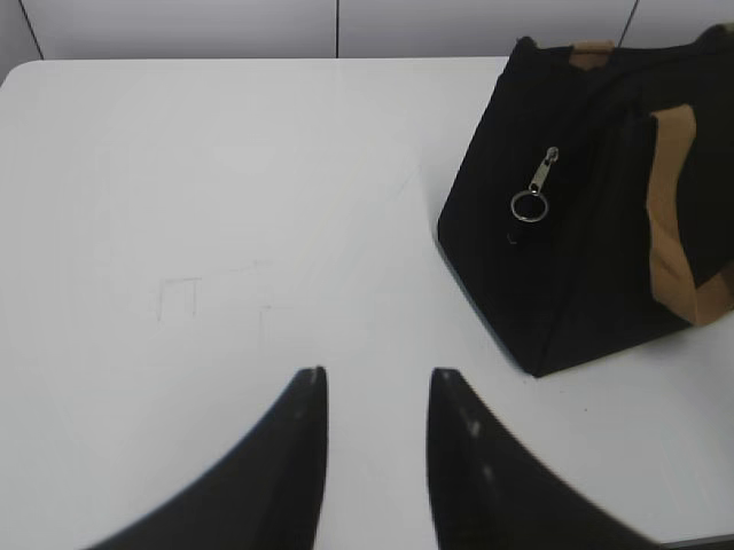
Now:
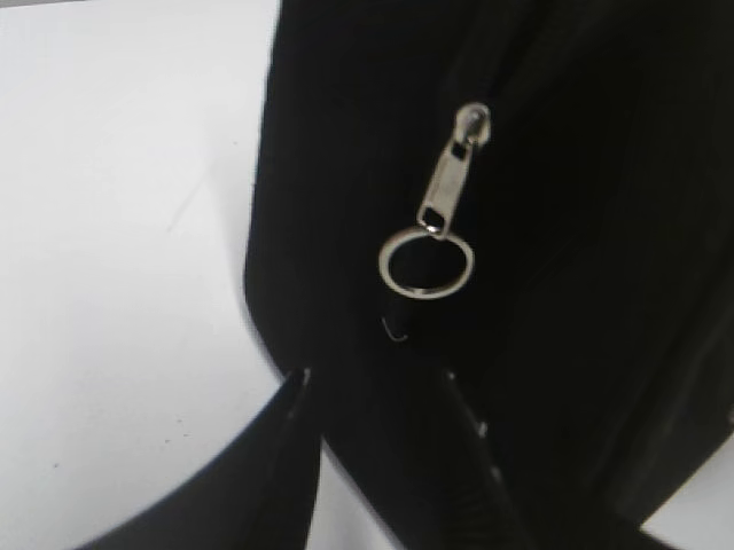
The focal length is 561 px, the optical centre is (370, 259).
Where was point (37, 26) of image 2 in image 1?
[400, 89]
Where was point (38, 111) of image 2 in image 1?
[402, 139]
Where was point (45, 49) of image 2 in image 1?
[404, 104]
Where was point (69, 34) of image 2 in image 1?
[417, 97]
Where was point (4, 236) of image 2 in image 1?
[389, 198]
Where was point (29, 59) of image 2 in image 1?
[396, 108]
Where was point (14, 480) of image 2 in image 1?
[396, 296]
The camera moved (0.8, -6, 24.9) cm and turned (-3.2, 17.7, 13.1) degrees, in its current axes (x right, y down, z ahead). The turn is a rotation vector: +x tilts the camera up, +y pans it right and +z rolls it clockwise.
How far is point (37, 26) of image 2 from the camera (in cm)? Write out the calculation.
In image 1: (400, 89)
Lens distortion: small
Without the rotation = (400, 89) rotated by (3.2, -17.7, -13.1) degrees = (177, 64)
Parallax in x = 177 - 37 = 140 px
Pixels from centre = 177 - 370 = -193 px
Depth = (focal length * move right - pixels from centre * move ahead) / parallax = (561 * 0.8 - (-193) * 24.9) / 140 = (448.8 - (-4805.7)) / 140 = 5254.5 / 140 = 37.5 cm
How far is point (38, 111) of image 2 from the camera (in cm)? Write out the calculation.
In image 1: (402, 139)
Lens distortion: small
Without the rotation = (402, 139) rotated by (3.2, -17.7, -13.1) degrees = (192, 117)
Parallax in x = 192 - 38 = 154 px
Pixels from centre = 192 - 370 = -178 px
Depth = (focal length * move right - pixels from centre * move ahead) / parallax = (561 * 0.8 - (-178) * 24.9) / 154 = (448.8 - (-4432.2)) / 154 = 4881 / 154 = 31.7 cm
